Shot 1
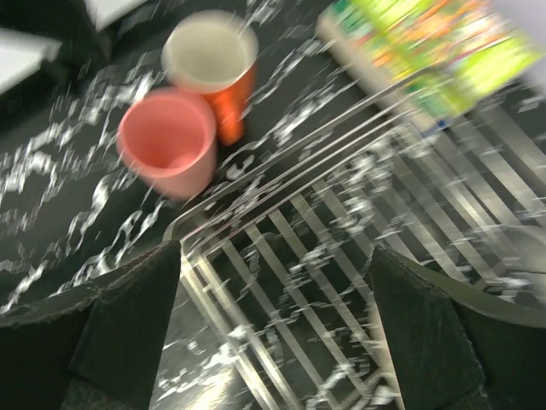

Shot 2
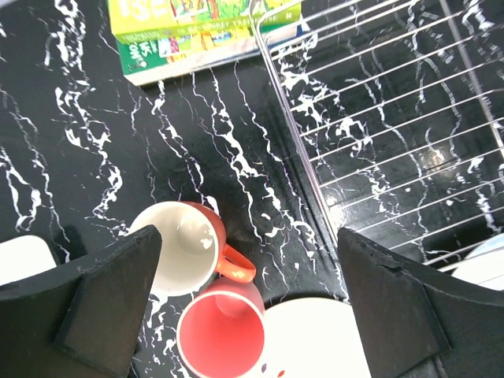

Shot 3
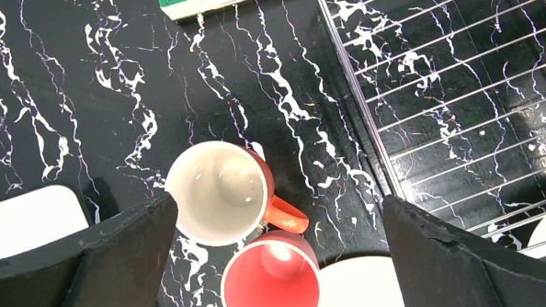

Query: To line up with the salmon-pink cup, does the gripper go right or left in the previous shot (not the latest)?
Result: left
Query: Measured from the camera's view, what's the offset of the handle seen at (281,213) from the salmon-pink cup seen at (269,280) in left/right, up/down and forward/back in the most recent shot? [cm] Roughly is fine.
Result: 1 right, then 8 up, then 7 back
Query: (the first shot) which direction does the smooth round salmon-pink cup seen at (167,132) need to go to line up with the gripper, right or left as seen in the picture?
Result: right
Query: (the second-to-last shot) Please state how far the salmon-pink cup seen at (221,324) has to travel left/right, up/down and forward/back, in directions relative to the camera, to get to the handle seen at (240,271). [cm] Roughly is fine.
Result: 2 right, then 7 up, then 6 back
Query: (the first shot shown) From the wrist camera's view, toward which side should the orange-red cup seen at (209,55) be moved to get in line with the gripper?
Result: right
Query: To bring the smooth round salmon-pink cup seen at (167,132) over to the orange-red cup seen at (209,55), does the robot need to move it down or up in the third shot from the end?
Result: up
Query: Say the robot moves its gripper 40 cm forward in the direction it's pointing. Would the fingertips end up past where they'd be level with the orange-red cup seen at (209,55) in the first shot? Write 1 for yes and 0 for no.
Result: 1
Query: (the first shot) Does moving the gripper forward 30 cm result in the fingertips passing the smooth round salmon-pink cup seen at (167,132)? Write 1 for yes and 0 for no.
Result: 1
